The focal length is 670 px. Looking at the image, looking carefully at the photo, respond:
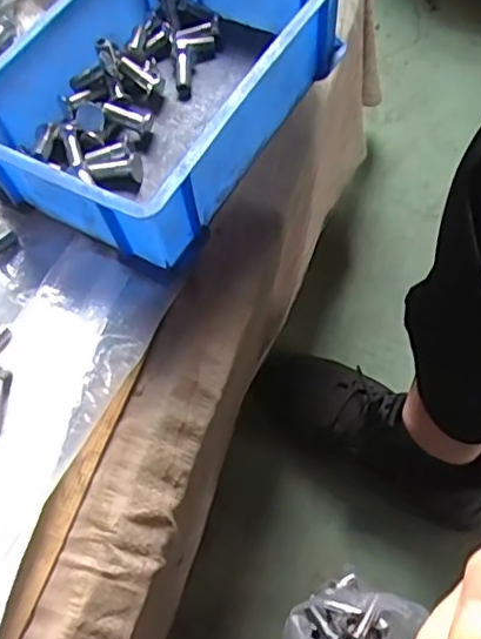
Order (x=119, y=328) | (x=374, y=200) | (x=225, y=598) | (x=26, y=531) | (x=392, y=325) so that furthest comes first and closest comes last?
(x=374, y=200), (x=392, y=325), (x=225, y=598), (x=119, y=328), (x=26, y=531)

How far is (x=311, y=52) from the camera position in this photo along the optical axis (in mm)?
446

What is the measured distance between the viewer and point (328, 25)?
45.0 centimetres

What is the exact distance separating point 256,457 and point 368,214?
1.076ft

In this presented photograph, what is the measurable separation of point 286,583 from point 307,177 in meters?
0.37

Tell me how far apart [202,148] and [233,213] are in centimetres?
9.1

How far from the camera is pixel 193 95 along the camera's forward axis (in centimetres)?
48.4

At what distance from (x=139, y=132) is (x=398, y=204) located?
0.43 metres

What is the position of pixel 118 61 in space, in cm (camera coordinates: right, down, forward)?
(-8.8, -18.6, 47.3)

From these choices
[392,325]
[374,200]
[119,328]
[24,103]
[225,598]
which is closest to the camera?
[119,328]

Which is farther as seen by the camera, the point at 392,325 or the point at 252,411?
the point at 392,325

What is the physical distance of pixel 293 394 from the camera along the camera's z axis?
647 mm

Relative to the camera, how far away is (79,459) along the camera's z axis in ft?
1.22

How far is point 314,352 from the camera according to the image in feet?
2.41

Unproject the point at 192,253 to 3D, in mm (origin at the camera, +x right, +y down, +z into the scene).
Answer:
(-30, -42, 421)

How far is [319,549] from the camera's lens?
2.113ft

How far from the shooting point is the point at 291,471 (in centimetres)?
65.8

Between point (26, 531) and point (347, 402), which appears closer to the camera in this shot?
point (26, 531)

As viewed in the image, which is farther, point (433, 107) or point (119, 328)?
point (433, 107)

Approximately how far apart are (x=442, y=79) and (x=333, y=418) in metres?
0.49

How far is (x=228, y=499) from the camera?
0.65m

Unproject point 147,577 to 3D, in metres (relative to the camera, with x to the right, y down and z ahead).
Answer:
(-0.051, 0.142, 0.374)

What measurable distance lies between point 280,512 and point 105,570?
0.32 metres
